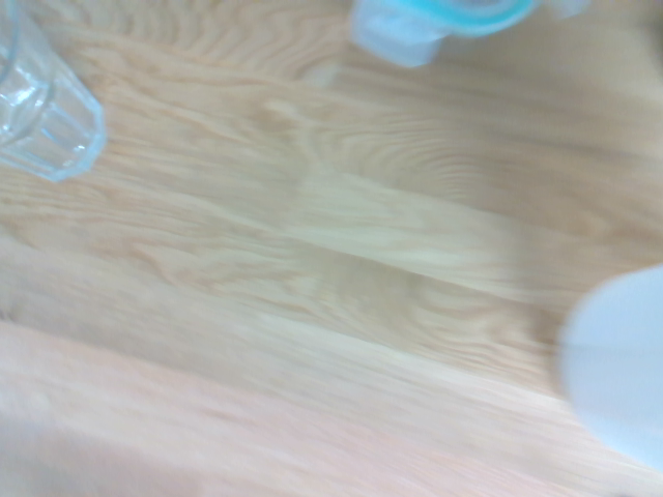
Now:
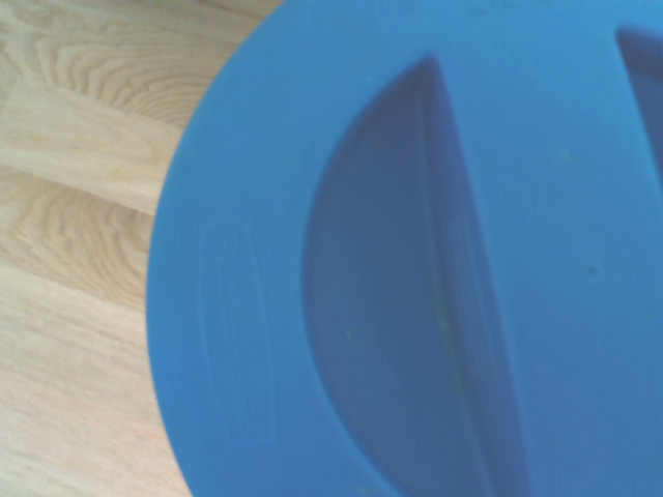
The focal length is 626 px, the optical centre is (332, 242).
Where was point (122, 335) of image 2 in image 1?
[419, 387]
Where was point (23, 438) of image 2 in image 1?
[344, 478]
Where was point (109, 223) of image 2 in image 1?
[398, 289]
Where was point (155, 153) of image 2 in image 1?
[432, 227]
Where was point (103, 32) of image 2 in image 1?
[377, 122]
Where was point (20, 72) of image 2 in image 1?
[309, 161]
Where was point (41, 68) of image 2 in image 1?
[328, 156]
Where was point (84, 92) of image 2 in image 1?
[367, 176]
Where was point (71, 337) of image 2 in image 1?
[376, 389]
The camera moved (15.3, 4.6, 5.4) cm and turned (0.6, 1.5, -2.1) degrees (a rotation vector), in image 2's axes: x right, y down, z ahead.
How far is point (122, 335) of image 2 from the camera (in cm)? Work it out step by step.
Match in image 1: (419, 387)
Lens distortion: small
Corrected for the turn = (419, 387) rotated by (-0.6, -1.5, 2.1) degrees = (397, 396)
Parallax in x = 397 - 122 = 275 px
Pixels from centre = 397 - 332 = 65 px
Depth = (focal length * move right - pixels from centre * move ahead) / parallax = (626 * 15.3 - 65 * 5.4) / 275 = (9577.8 - 351) / 275 = 9226.8 / 275 = 33.6 cm
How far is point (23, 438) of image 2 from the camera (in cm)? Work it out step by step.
Match in image 1: (344, 478)
Lens distortion: small
Corrected for the turn = (344, 478) rotated by (-0.6, -1.5, 2.1) degrees = (319, 486)
Parallax in x = 319 - 23 = 296 px
Pixels from centre = 319 - 332 = -13 px
Depth = (focal length * move right - pixels from centre * move ahead) / parallax = (626 * 15.3 - (-13) * 5.4) / 296 = (9577.8 - (-70.2)) / 296 = 9648 / 296 = 32.6 cm
